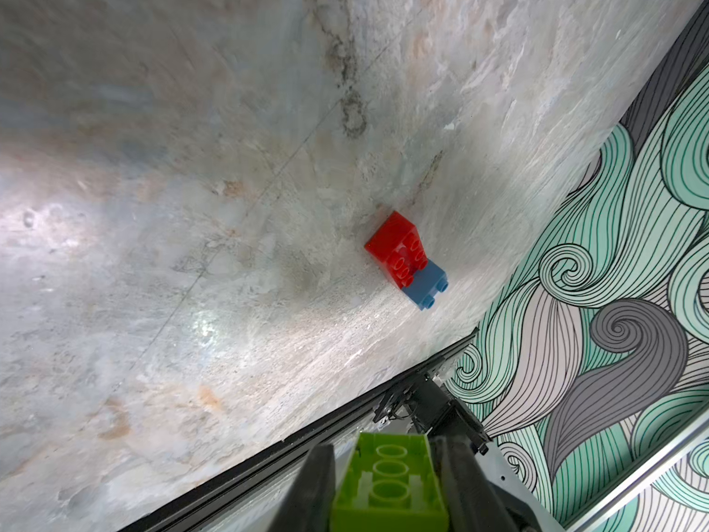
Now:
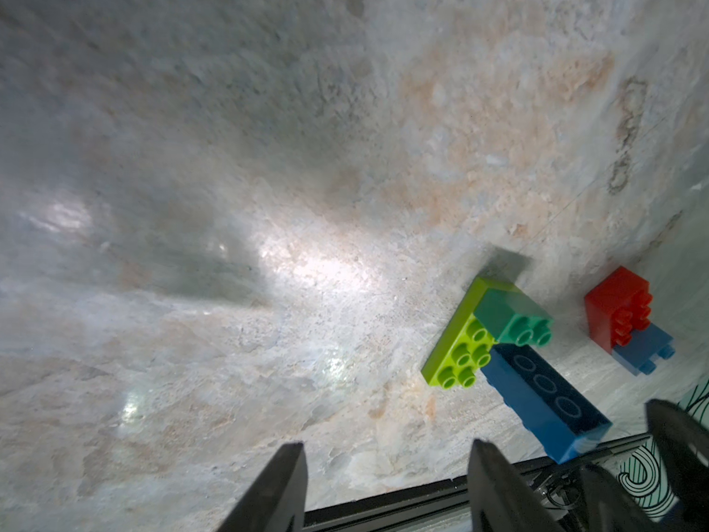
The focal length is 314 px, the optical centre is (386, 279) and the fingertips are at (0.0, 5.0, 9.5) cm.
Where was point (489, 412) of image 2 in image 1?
[299, 373]
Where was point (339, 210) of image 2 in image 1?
out of view
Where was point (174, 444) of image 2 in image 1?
out of view
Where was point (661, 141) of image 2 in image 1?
[392, 75]
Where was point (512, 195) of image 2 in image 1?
[191, 144]
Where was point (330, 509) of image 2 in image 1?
out of view
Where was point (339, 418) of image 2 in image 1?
[43, 461]
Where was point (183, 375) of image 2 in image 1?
out of view
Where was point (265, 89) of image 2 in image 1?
out of view
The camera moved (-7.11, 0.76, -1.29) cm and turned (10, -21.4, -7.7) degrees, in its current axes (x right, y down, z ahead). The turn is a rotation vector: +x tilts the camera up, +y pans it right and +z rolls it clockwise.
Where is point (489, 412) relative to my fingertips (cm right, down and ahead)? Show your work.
In image 1: (299, 373)
Lens distortion: small
Corrected for the turn = (299, 373) rotated by (-10, 21.4, 7.7) degrees = (401, 427)
Disparity in x = 401 − 489 = -88 px
Pixels from centre = 401 − 386 = 15 px
Depth = (focal length × move right − pixels from centre × move ahead) / disparity = (314 × (-7.11) − 15 × (-1.29)) / (-88) = (-2232.54 − (-19.35)) / (-88) = -2213.19 / (-88) = 25.1 cm
Right of the camera ≈ 8.3 cm
Down from the camera ≈ 10.0 cm
Offset = (right, down, depth) − fingertips = (8.3, 10.0, 25.1) − (0.0, 5.0, 9.5) = (8.3, 5.0, 15.6) cm
Would the fingertips close on that exact spot? no
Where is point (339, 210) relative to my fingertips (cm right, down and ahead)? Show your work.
In image 1: out of view, so can't triangulate
Estimated depth ≈ 10.8 cm
Right of the camera ≈ -1.6 cm
Down from the camera ≈ -2.2 cm
Offset = (right, down, depth) − fingertips = (-1.6, -2.2, 10.8) − (0.0, 5.0, 9.5) = (-1.6, -7.2, 1.3) cm
Would the fingertips close on that exact spot? no
